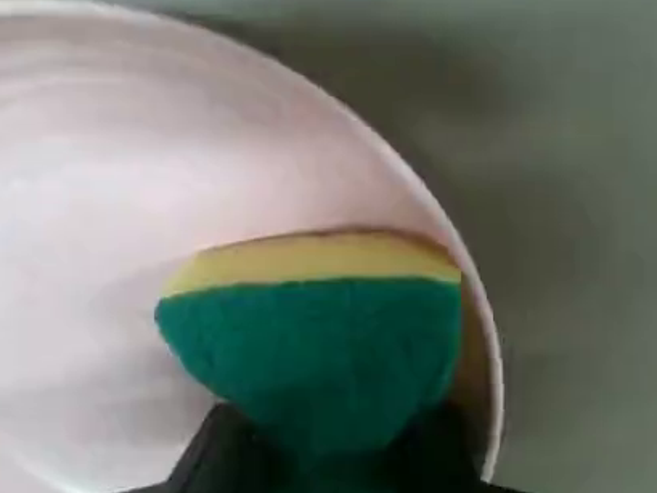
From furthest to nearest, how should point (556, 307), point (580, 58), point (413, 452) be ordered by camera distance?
point (556, 307)
point (580, 58)
point (413, 452)

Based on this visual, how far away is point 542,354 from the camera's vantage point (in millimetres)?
172

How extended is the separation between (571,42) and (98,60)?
10.8 cm

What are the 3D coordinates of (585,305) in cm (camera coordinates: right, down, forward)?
(7.1, 1.6, 16.6)

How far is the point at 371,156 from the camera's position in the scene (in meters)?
0.134

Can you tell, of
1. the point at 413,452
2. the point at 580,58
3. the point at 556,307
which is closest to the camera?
the point at 413,452

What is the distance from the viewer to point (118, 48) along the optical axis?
137 mm

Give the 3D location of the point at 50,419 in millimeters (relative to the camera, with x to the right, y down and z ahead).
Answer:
(-80, 50, 187)

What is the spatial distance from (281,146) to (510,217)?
61 millimetres

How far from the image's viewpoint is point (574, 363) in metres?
0.172

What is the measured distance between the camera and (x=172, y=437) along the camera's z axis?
186 millimetres

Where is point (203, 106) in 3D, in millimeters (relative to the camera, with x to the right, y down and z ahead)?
(-29, -33, 146)

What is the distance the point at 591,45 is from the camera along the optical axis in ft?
0.464

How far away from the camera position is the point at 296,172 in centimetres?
15.1

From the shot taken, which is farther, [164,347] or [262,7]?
[164,347]

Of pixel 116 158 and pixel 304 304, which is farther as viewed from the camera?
pixel 116 158

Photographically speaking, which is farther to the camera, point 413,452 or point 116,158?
point 116,158

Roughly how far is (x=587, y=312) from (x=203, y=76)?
117mm

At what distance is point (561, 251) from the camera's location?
16.1 centimetres

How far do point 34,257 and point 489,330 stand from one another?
0.119 metres

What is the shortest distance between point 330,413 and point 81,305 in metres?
0.082

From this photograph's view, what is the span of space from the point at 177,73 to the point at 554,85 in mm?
88

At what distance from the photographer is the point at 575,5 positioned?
13.9 centimetres
